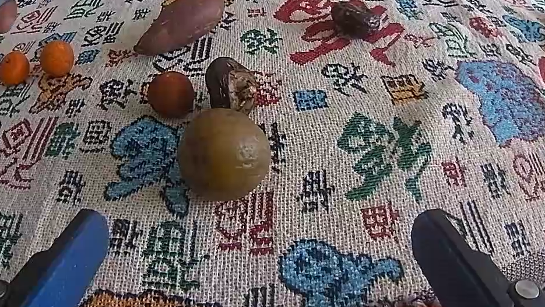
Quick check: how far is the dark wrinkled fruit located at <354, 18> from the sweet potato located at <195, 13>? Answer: around 136 mm
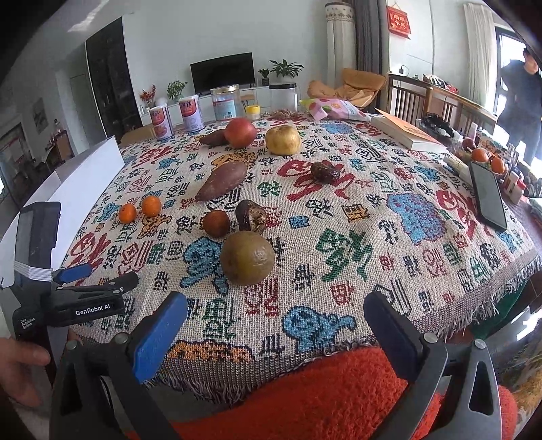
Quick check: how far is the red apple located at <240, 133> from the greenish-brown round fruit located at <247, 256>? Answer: around 315 mm
